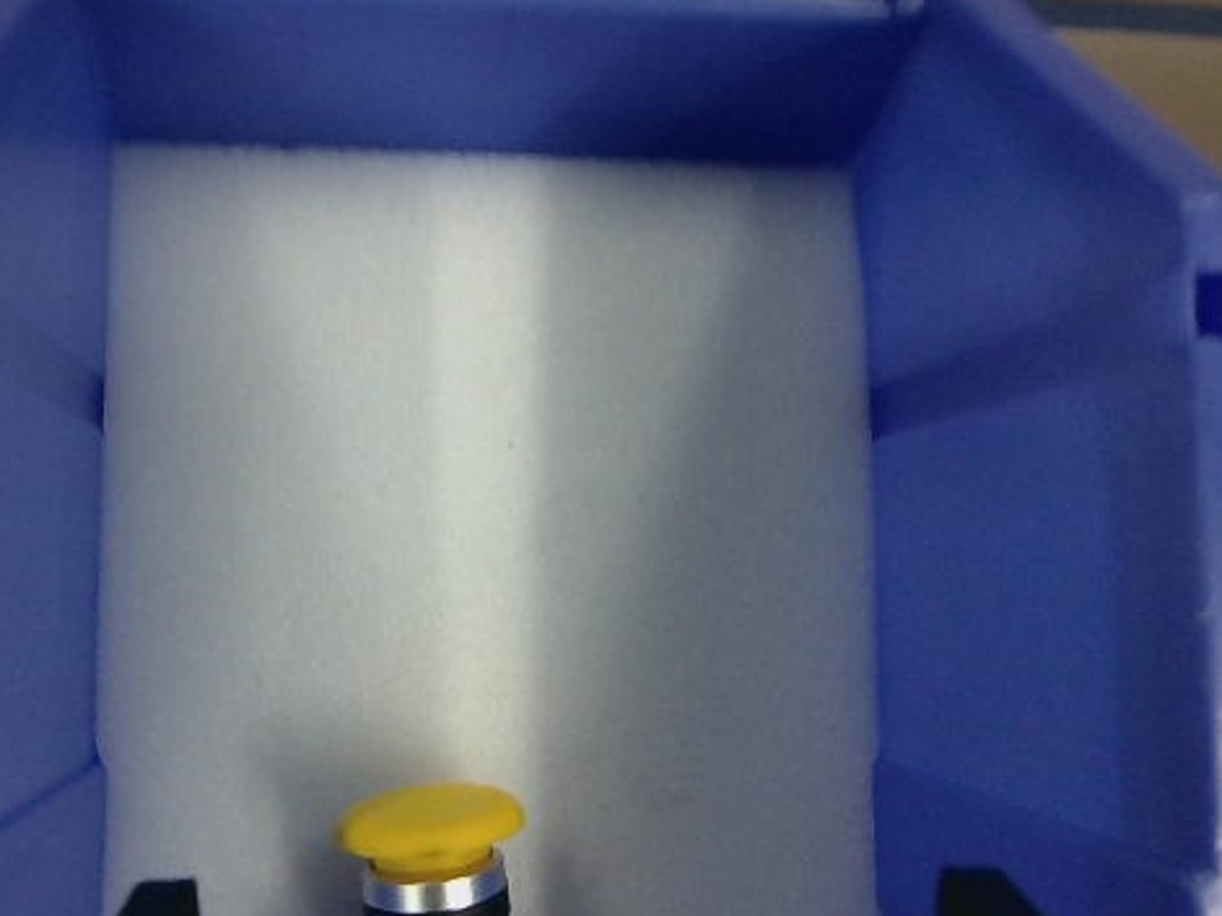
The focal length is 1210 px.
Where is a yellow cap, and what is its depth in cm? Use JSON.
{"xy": [434, 831], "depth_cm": 23.5}
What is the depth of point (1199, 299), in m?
0.175
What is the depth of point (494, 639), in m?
0.270
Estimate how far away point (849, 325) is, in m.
0.280
